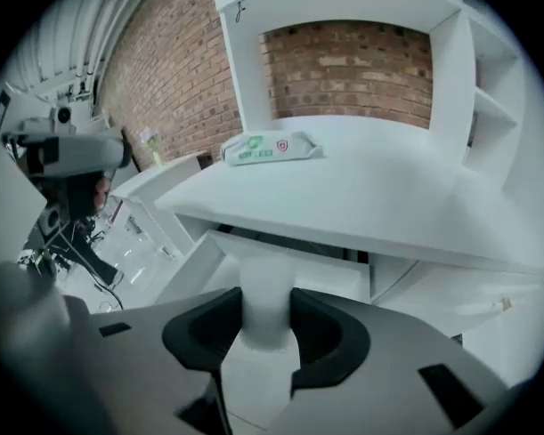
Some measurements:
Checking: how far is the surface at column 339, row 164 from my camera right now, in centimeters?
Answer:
Maybe 20.1 centimeters.
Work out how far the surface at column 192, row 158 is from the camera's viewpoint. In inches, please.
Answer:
Its depth is about 30.0 inches.
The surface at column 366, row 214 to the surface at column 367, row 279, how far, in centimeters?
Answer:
12.8 centimeters
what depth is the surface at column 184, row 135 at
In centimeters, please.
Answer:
About 85.2 centimeters from the camera.
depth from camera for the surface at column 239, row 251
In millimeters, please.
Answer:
275 millimeters from the camera.
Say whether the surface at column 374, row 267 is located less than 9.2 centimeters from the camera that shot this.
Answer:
No
